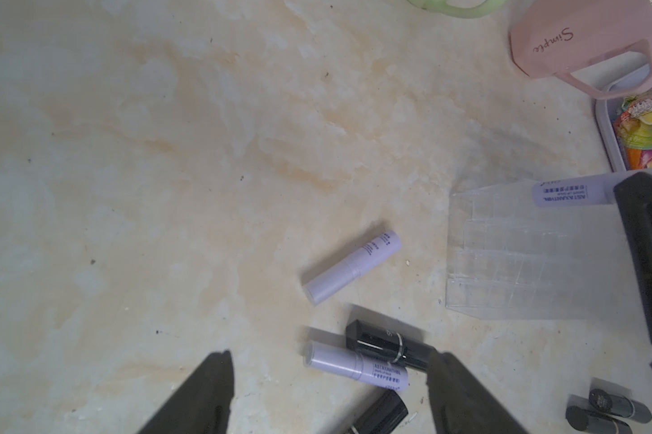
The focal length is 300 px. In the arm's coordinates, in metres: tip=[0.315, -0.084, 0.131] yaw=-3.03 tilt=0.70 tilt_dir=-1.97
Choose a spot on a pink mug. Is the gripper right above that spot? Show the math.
Pink mug: at (624, 1)
Spot straight below the gripper: (254, 292)
Error right in the image ~ 0.242 m
Error up in the image ~ 0.196 m
Image right, in the arm's axes = (cos(yaw), sin(yaw)) = (cos(-3.03), sin(-3.03)) = (-0.994, -0.111)
Image up, in the arm's axes = (-sin(yaw), cos(yaw)) = (0.111, -0.994)
Move = error right * image right + error up * image up = 0.242 * (-0.994, -0.111) + 0.196 * (0.111, -0.994) = (-0.219, -0.222) m
New position = tip + move = (0.315, -0.084) + (-0.219, -0.222) = (0.096, -0.306) m
Length of the move = sqrt((-0.219)**2 + (-0.222)**2) = 0.312 m
Lined up (within 0.02 m)? 0.312 >= 0.02, so no
